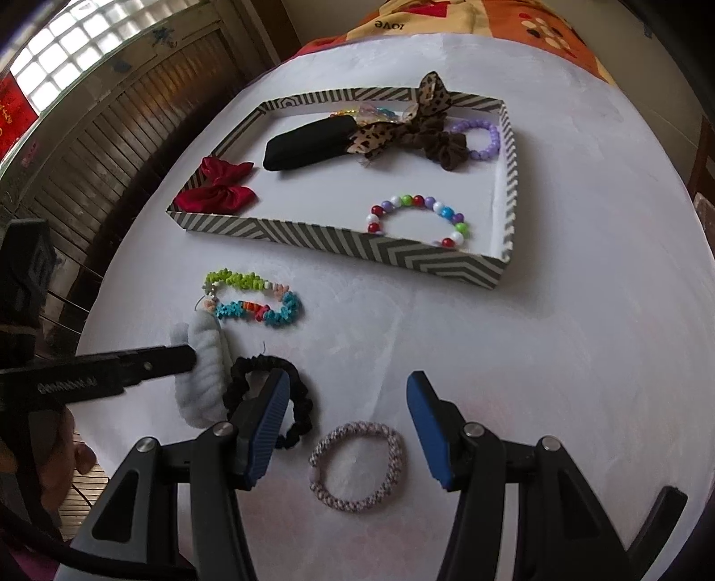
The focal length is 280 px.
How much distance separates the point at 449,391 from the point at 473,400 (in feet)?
0.053

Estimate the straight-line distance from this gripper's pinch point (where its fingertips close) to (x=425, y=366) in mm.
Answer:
57

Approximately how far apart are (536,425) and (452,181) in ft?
0.661

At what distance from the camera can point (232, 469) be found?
2.49 inches

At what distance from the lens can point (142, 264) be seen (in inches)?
11.10

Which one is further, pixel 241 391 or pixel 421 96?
pixel 421 96

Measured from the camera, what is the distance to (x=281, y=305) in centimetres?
20.0

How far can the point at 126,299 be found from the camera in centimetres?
26.8

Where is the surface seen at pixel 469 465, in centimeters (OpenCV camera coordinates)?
(3.6, 4.6, 6.4)

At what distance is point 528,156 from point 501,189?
0.260 ft

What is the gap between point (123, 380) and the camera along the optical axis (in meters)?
0.098

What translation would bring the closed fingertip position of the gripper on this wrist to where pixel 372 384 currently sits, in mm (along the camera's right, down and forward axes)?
(16, 12, 34)

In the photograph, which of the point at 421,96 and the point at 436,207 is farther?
the point at 421,96

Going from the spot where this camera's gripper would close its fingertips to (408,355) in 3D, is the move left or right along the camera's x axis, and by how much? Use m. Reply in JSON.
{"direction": "right", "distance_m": 0.038}

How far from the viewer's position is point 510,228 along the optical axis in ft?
0.471

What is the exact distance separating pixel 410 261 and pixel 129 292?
0.332m

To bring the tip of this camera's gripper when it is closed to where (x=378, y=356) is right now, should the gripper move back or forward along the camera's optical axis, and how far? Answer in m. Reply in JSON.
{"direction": "forward", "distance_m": 0.040}

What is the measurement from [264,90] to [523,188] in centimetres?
47.1

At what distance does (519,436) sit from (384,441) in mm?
85

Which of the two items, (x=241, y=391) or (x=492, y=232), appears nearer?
(x=241, y=391)

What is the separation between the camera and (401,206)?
208mm

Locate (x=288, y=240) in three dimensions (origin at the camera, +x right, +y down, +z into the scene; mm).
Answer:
(-45, -52, 211)

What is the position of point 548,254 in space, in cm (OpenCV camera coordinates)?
(15.4, -3.9, 16.4)

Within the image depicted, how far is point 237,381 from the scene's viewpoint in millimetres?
158

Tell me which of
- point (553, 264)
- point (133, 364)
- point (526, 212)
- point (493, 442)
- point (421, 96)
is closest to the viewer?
point (493, 442)

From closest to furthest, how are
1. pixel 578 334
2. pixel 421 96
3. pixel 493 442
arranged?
pixel 493 442, pixel 578 334, pixel 421 96

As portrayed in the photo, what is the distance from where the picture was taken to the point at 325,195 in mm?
235
